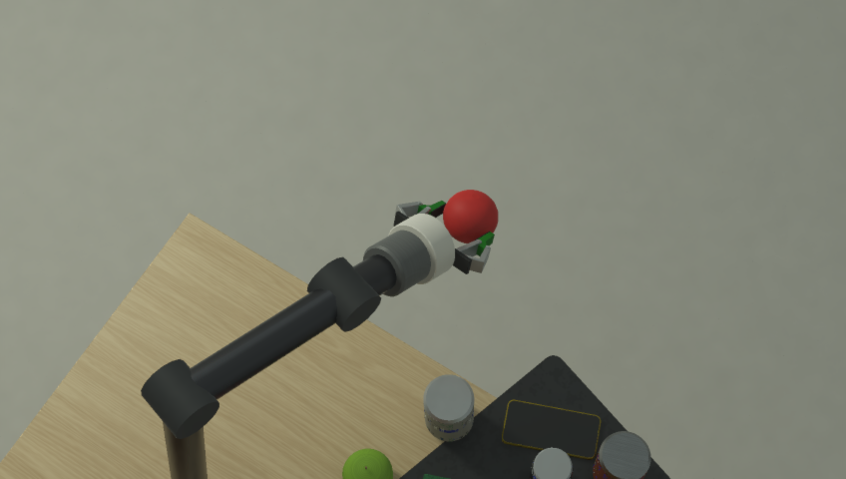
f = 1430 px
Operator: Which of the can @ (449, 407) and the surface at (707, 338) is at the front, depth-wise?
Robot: the can @ (449, 407)
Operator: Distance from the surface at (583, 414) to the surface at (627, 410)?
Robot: 0.80 meters
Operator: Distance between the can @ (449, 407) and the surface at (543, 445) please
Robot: 0.18 meters
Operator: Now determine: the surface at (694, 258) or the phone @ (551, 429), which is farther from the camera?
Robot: the surface at (694, 258)
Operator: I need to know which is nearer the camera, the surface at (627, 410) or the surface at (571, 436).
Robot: the surface at (571, 436)
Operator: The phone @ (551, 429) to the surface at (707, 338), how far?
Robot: 0.93 meters
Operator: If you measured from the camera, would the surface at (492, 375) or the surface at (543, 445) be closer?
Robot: the surface at (543, 445)
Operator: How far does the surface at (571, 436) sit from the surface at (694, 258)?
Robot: 1.01 meters
